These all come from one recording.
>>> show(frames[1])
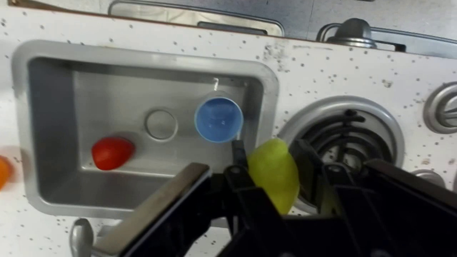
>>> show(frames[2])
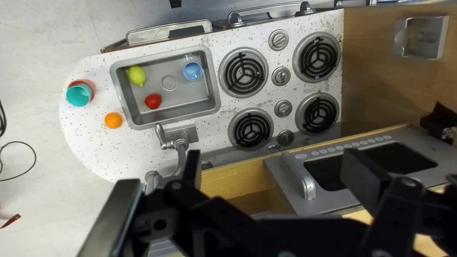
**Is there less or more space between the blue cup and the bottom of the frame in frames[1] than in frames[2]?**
Less

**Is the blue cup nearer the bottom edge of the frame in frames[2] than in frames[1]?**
No

